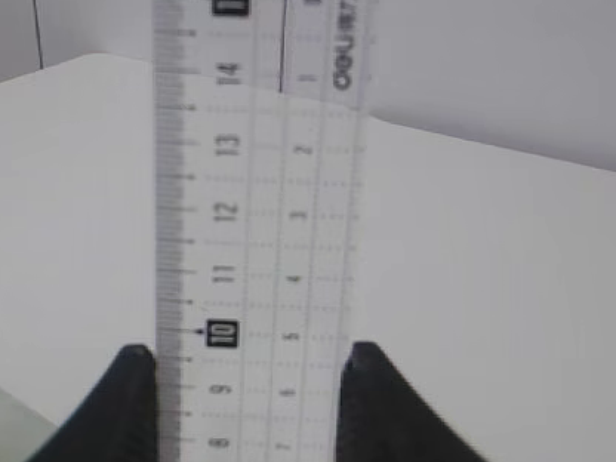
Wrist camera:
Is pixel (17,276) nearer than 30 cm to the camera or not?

No.

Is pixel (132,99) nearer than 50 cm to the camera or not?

No.

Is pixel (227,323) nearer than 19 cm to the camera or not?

Yes.

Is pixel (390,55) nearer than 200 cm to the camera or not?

Yes.

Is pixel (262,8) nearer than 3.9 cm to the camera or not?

No.

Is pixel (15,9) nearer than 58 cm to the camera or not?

No.

